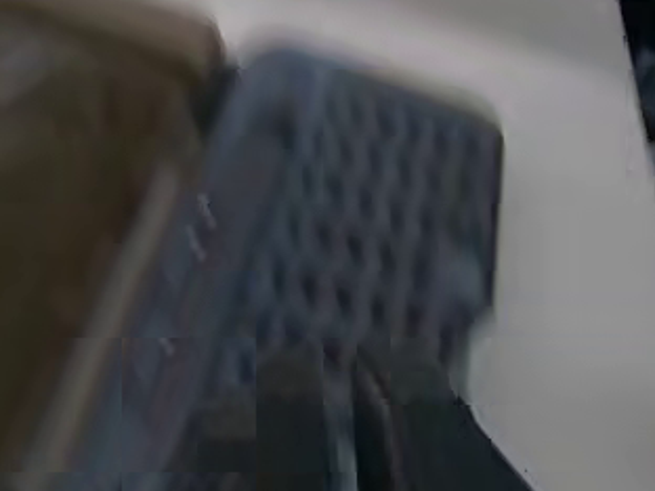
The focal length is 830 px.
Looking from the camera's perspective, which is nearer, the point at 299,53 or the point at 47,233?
the point at 47,233

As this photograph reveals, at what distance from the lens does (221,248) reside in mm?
197

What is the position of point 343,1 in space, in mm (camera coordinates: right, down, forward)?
(5, -85, 299)

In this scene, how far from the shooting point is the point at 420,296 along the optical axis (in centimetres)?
20.3

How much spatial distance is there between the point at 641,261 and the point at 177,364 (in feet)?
0.492

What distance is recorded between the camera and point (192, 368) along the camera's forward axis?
6.82 inches

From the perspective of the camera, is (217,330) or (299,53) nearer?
(217,330)

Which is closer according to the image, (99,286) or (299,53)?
(99,286)

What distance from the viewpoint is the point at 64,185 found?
0.206 meters

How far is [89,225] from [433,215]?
8.9 cm

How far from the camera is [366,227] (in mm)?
214

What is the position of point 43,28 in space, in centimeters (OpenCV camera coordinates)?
(-8.3, -6.4, 24.1)

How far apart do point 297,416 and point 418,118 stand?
185mm

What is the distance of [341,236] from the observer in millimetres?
210

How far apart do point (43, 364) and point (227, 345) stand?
0.040 m

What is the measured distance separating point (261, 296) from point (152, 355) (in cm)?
3.0

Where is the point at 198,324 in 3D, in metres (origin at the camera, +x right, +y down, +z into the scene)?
(-0.028, 0.017, 0.181)

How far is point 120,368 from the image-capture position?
171 mm

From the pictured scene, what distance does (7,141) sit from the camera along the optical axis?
0.686 feet

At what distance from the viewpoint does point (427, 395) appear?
0.076 m

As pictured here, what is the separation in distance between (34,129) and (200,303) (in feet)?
0.235
